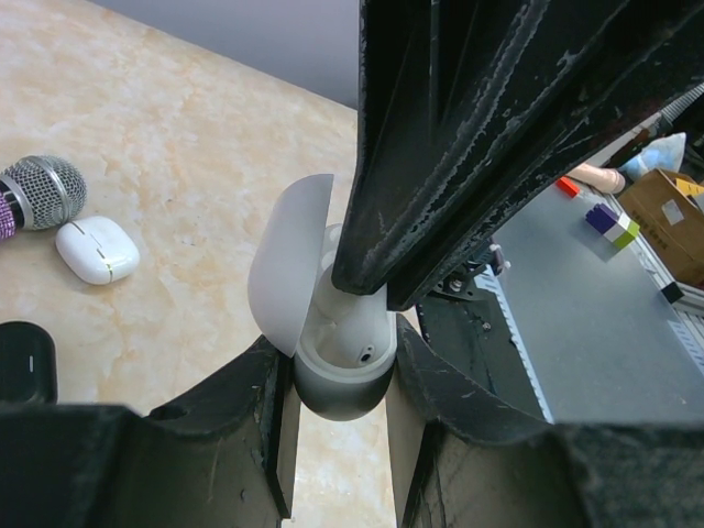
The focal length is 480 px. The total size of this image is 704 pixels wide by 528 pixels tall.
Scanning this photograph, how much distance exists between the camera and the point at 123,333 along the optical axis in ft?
1.04

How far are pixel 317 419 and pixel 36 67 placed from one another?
1.400 feet

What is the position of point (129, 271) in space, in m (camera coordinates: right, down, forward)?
(-0.159, 0.005, 0.335)

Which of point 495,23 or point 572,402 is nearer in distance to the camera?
point 495,23

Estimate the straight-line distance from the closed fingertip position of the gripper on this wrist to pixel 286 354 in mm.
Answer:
39

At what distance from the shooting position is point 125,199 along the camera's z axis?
39.3cm

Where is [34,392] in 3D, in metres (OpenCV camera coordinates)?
(-0.170, 0.069, 0.248)

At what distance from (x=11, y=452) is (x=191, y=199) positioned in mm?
423

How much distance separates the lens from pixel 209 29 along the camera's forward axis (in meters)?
0.64

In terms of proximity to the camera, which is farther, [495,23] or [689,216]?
[689,216]

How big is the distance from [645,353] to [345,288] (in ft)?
2.17

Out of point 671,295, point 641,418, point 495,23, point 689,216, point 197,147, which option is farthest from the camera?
point 689,216

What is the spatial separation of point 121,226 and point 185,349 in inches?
4.74

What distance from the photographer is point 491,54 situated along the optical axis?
0.07 metres

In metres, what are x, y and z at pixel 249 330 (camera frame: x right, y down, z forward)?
(-0.080, 0.052, 0.367)

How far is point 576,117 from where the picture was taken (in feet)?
0.26

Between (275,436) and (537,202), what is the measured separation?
772mm

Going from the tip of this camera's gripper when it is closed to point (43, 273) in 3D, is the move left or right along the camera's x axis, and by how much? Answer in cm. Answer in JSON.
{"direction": "left", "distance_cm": 20.7}

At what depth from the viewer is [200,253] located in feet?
1.29

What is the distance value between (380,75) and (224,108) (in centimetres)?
51.0

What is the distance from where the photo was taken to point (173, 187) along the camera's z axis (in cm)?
42.8

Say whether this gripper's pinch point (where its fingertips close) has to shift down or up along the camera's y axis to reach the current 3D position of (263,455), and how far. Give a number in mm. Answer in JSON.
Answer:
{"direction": "down", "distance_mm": 19}

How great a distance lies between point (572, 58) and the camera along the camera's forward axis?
72mm

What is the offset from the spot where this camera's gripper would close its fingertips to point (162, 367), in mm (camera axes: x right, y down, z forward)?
(-124, 50, 165)

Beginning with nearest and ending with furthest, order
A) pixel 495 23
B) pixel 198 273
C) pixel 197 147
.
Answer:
pixel 495 23 → pixel 198 273 → pixel 197 147

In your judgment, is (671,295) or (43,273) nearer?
(43,273)

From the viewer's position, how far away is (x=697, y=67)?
0.251ft
